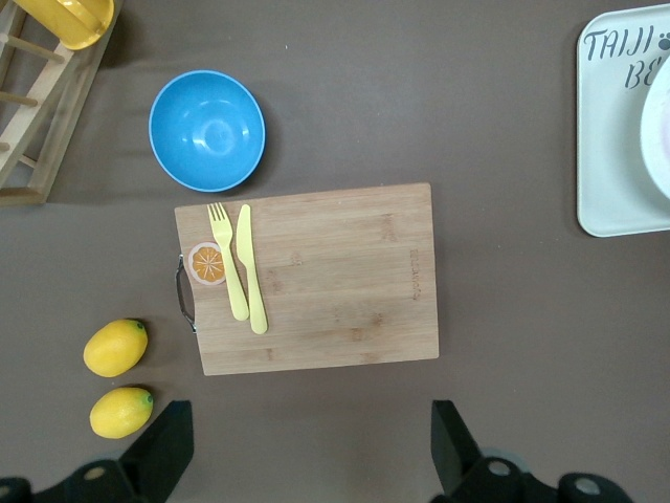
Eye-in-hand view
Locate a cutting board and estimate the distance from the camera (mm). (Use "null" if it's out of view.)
column 315, row 275, 537mm
